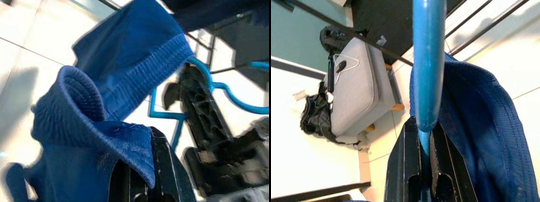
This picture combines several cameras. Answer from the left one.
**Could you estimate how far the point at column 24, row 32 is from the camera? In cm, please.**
75.2 centimetres

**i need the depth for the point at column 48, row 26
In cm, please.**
80.1 centimetres

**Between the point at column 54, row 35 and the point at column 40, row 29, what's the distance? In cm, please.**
5.5 centimetres

